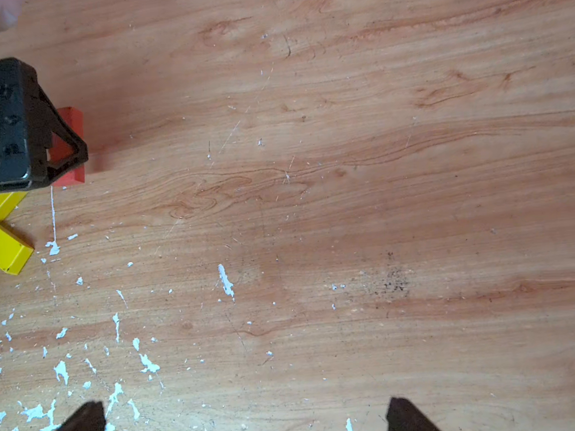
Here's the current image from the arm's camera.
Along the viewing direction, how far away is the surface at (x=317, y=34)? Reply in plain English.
36.5cm, roughly.

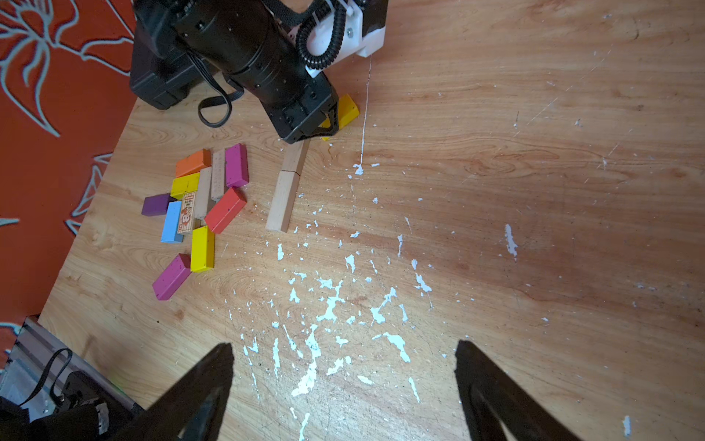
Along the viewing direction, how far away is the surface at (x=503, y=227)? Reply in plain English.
24.1cm, roughly.

